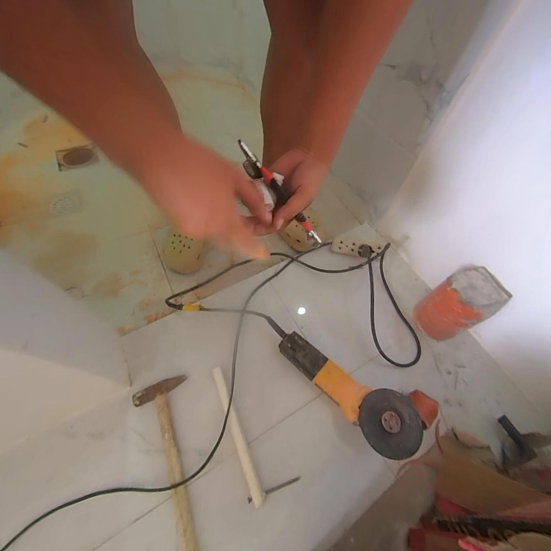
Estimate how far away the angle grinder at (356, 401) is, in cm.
49.8
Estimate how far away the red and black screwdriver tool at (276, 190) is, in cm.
35.9
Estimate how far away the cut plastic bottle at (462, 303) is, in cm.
56.3
